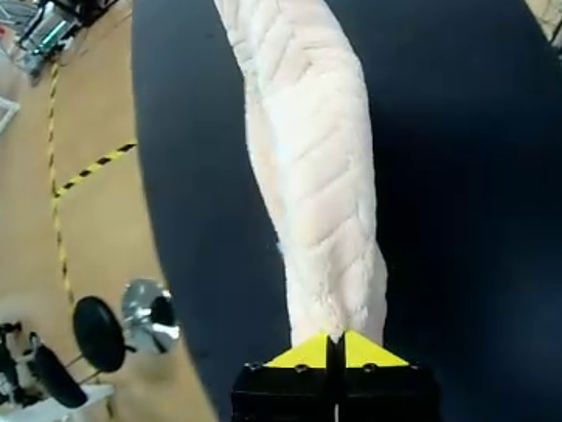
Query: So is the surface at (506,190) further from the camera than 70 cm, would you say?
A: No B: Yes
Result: A: No
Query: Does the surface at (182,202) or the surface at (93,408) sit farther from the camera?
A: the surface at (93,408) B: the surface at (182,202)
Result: A: the surface at (93,408)
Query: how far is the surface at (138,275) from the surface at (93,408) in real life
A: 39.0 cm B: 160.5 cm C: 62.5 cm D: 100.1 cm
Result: D: 100.1 cm
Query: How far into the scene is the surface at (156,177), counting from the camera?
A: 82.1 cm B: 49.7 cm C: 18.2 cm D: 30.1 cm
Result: B: 49.7 cm
